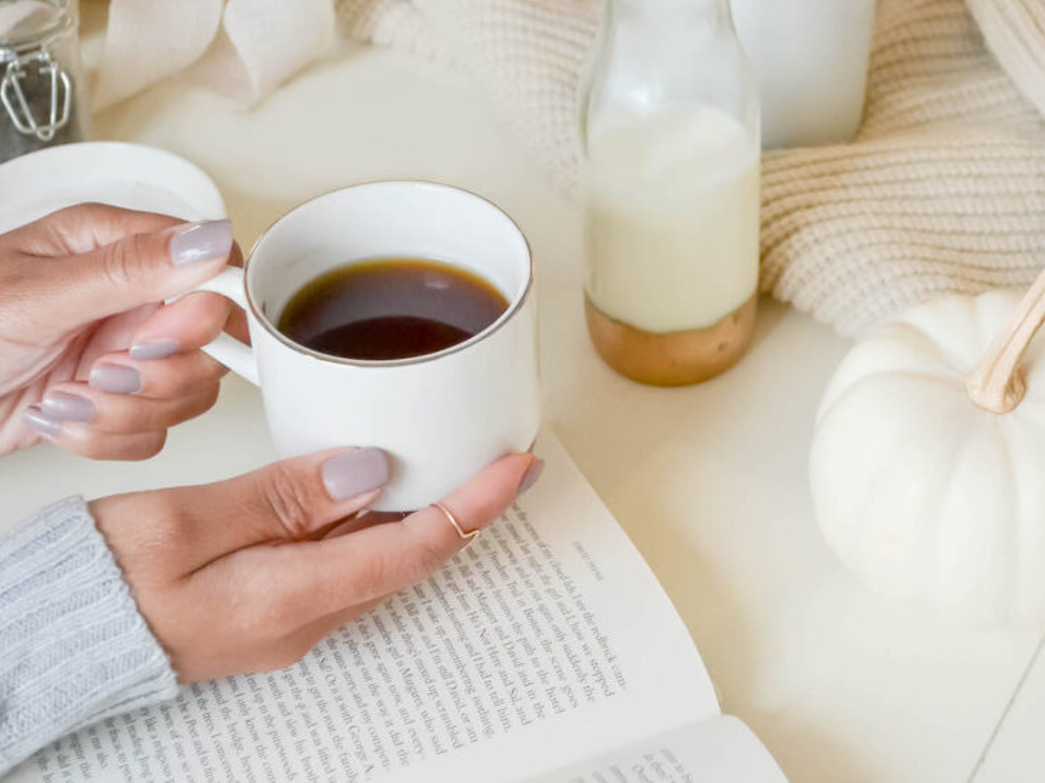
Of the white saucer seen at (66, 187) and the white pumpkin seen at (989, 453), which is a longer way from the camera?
the white saucer
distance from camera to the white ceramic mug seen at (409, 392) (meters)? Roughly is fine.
0.64 m
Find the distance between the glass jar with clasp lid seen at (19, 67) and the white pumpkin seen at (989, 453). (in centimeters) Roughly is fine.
37 cm
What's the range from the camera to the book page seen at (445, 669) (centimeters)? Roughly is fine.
67 cm
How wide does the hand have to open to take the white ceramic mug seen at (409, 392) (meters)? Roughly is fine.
0.09 m
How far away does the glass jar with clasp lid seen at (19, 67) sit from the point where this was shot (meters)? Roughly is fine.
0.81 m
